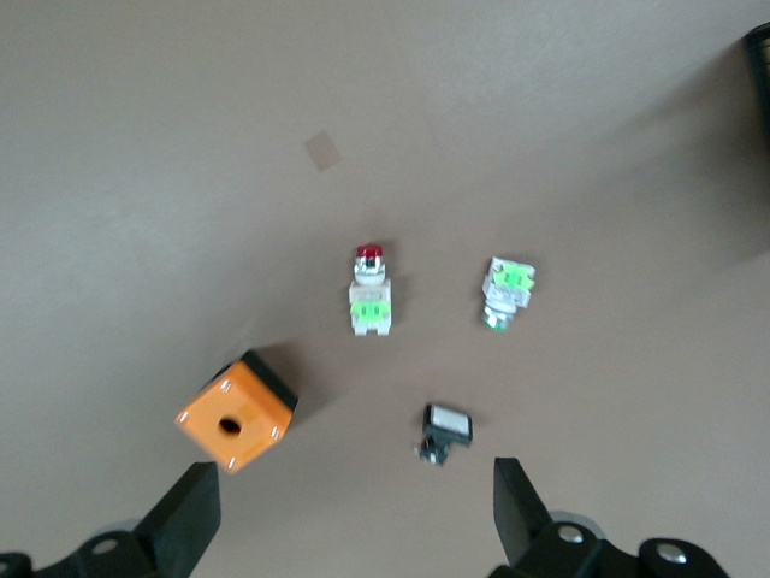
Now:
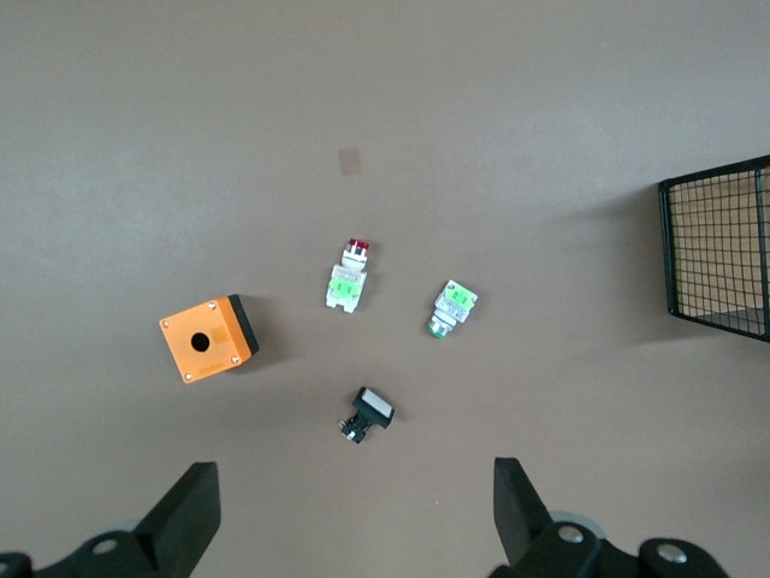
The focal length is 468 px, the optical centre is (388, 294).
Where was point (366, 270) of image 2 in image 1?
[388, 278]
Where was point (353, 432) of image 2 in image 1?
[433, 455]
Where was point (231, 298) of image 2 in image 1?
[246, 358]
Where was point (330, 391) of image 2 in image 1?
[392, 419]
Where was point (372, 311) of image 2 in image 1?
[410, 320]
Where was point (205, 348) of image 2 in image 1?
[238, 431]
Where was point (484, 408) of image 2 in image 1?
[574, 386]
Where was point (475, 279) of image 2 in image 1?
[525, 245]
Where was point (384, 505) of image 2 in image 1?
[489, 512]
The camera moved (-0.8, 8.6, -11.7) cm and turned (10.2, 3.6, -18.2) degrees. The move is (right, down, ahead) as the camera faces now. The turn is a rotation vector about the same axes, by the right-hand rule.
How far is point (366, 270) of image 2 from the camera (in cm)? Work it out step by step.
Same point in image 1: (388, 278)
Lens distortion: small
Corrected for the turn = (388, 278) rotated by (-10.2, -3.6, 18.2) degrees = (351, 357)
Shift in y = 357 - 270 = 87 px
Pixels from centre = 357 - 294 = 63 px
Depth = (focal length * move down - pixels from centre * move ahead) / shift = (468 * 8.6 - 63 * (-11.7)) / 87 = (4024.8 - (-737.1)) / 87 = 4761.9 / 87 = 54.7 cm
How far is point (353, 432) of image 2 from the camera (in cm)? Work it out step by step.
Same point in image 1: (433, 455)
Lens distortion: small
Corrected for the turn = (433, 455) rotated by (-10.2, -3.6, 18.2) degrees = (336, 556)
Shift in y = 556 - 432 = 124 px
Pixels from centre = 556 - 294 = 262 px
Depth = (focal length * move down - pixels from centre * move ahead) / shift = (468 * 8.6 - 262 * (-11.7)) / 124 = (4024.8 - (-3065.4)) / 124 = 7090.2 / 124 = 57.2 cm
